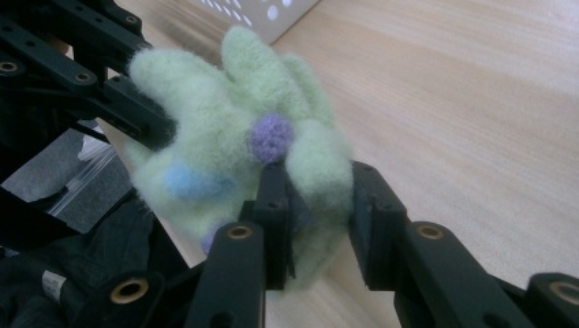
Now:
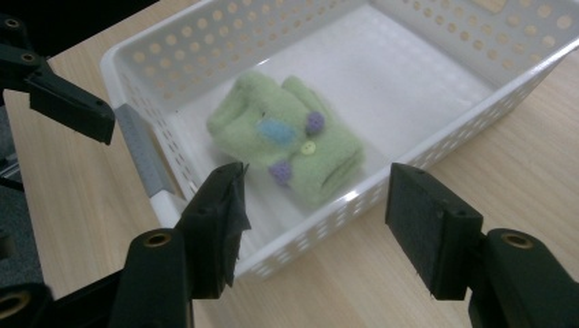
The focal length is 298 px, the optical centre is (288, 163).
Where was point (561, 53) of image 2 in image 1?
out of view
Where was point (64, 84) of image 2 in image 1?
moved
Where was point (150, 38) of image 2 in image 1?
out of view
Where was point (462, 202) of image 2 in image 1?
on the gripper
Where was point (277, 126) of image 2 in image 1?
out of view
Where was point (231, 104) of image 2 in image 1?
out of view
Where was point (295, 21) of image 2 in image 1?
out of view
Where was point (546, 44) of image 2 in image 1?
out of view
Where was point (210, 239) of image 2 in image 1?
on the gripper
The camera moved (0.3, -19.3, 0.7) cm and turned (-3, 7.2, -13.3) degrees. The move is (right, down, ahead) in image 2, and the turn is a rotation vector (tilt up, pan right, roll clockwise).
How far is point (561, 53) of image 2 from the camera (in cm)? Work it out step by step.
In image 1: out of view, so can't triangulate
Estimated depth ~ 17.1 cm
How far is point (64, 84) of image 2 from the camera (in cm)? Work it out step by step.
In image 1: it moved, so can't triangulate
Estimated depth ~ 14.2 cm
